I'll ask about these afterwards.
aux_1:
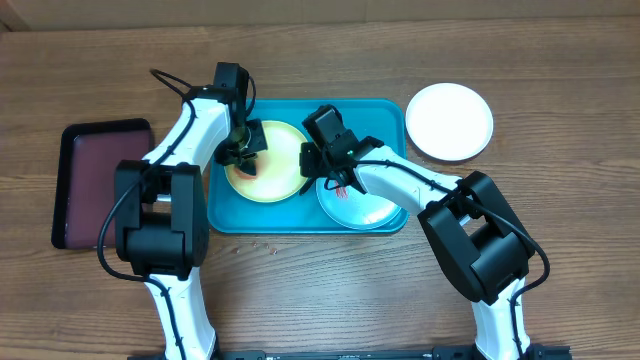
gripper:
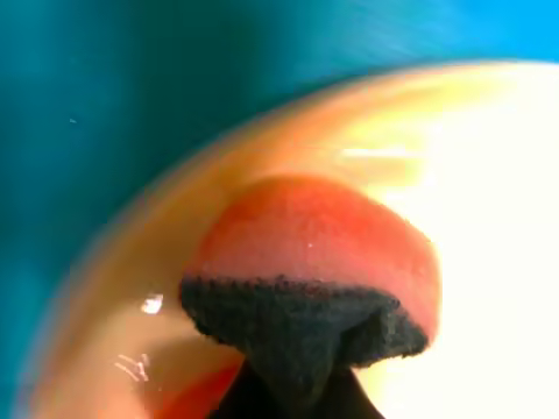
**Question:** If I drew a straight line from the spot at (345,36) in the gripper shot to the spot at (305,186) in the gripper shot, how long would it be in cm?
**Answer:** It comes to 3.3cm.

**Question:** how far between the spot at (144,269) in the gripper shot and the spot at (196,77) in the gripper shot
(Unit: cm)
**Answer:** 4.7cm or so.

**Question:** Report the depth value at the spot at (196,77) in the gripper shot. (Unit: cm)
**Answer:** 7.8cm or so.

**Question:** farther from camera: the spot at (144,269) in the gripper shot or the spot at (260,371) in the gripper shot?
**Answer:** The spot at (144,269) in the gripper shot is more distant.

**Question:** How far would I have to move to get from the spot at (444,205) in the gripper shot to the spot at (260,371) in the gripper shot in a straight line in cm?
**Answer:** About 5.8cm apart.

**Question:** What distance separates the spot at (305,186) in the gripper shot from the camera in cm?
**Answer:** 8.7cm, roughly.

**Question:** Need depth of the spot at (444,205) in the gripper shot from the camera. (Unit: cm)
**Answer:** The camera is 9.1cm from the spot at (444,205) in the gripper shot.

